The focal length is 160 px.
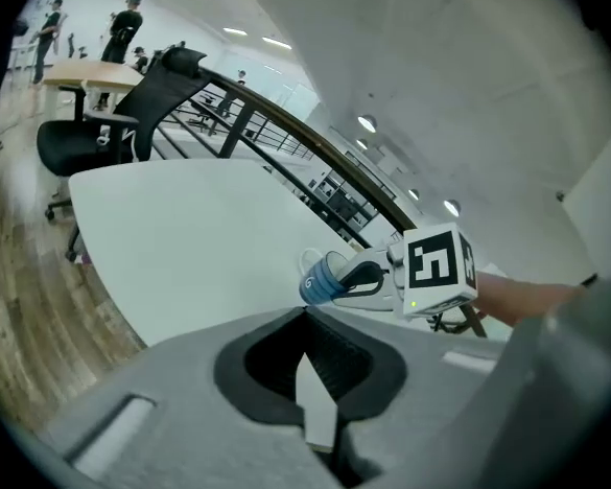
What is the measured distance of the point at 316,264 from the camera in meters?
0.26

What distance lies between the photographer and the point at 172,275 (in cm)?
16.9

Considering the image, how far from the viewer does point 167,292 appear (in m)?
0.15

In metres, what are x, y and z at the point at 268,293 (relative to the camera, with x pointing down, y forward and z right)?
(0.082, 0.258, -0.061)

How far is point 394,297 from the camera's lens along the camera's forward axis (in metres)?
0.18

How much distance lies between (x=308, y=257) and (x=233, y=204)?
22.4 cm

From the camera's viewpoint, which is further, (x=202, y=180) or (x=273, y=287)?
(x=202, y=180)

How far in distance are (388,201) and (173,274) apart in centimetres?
73.4

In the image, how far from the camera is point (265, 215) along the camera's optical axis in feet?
1.30

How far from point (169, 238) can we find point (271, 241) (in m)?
0.20

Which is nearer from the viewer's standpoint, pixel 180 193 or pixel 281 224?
pixel 180 193

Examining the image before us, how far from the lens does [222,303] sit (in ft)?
0.64

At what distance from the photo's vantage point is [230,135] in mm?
681

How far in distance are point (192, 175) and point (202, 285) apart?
27.1 cm

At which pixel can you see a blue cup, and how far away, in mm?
(323, 280), 245 mm

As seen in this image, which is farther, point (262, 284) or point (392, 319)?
point (392, 319)

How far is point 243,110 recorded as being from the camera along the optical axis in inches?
24.16

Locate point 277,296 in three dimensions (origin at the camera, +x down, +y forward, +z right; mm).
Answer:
(90, 265, -48)
